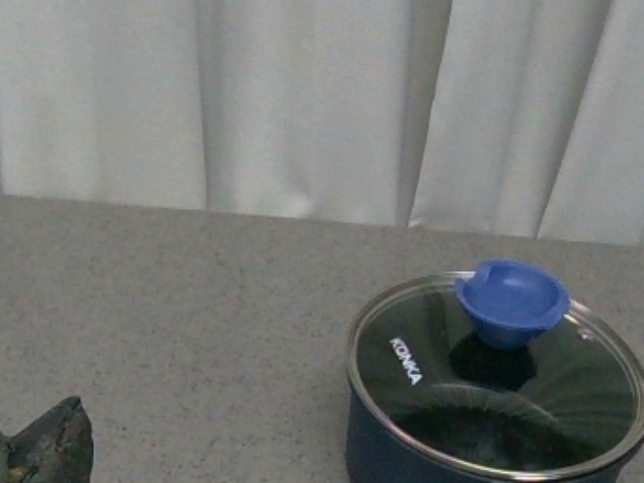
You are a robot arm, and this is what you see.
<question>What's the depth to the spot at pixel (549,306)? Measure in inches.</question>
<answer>15.4 in</answer>
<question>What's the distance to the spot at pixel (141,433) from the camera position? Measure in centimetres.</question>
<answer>47.3 cm</answer>
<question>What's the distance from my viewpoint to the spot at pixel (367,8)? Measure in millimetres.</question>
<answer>617 mm</answer>
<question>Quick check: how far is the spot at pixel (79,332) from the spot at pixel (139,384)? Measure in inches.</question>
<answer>3.1 in</answer>
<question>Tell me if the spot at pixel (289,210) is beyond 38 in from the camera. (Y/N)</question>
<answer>N</answer>
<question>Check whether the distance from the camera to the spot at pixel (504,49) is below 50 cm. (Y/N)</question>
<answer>N</answer>
